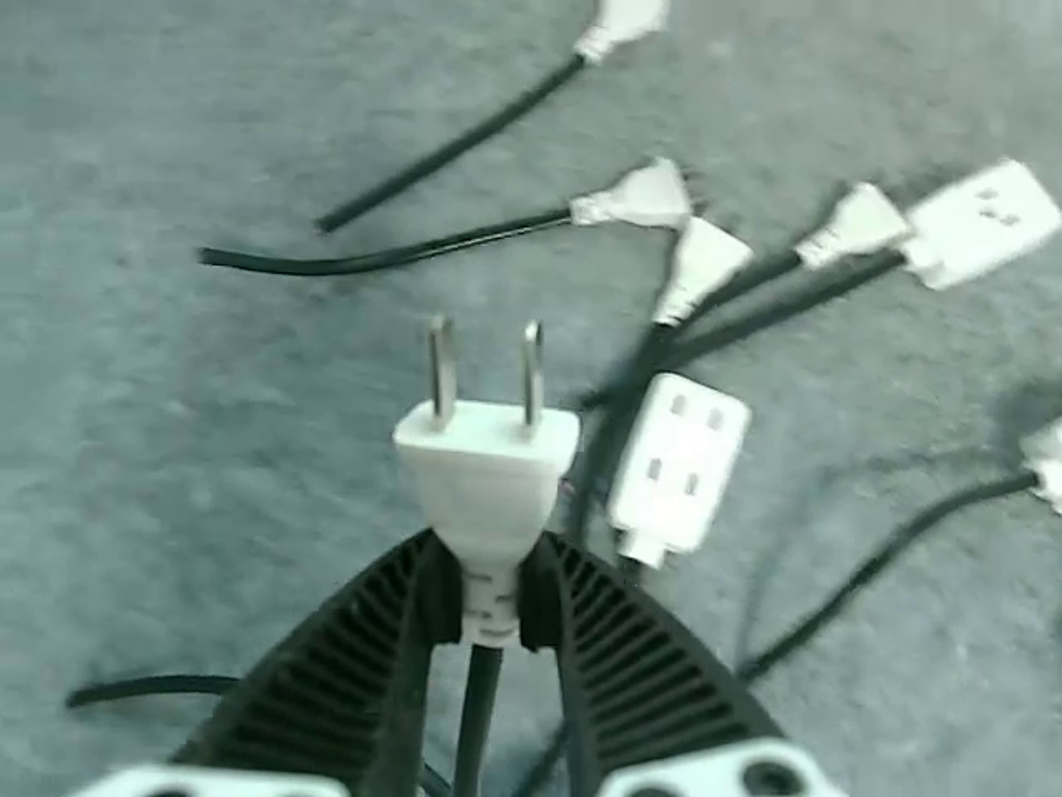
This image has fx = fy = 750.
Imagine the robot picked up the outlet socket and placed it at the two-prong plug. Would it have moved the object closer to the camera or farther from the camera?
closer

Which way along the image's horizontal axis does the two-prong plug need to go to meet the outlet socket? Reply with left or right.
right

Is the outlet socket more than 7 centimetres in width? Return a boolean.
False

